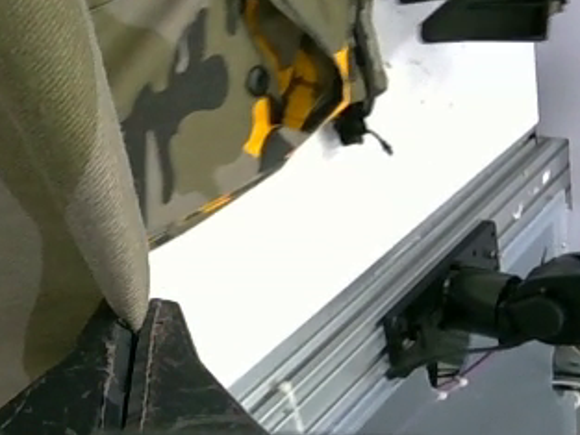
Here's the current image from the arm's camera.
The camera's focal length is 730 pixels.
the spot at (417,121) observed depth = 0.668 m
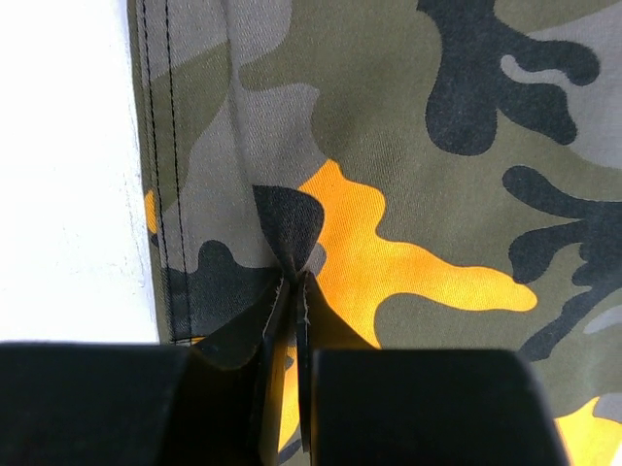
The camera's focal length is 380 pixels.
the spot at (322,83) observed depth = 0.124 m
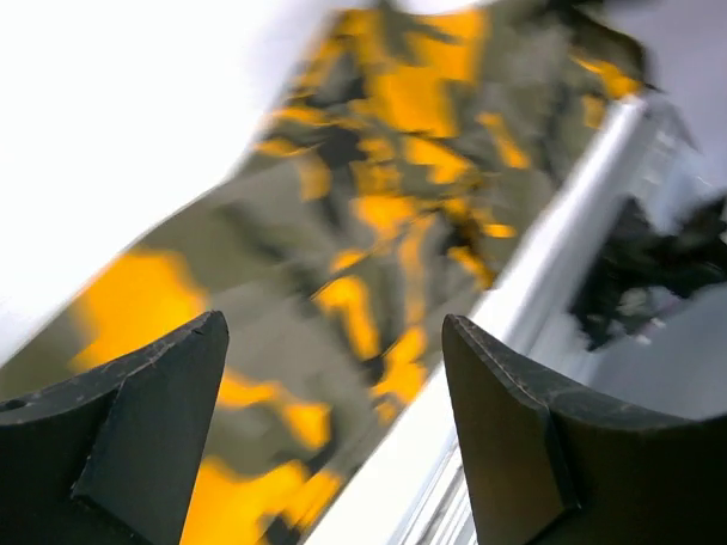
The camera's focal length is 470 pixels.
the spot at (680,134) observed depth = 0.704 m
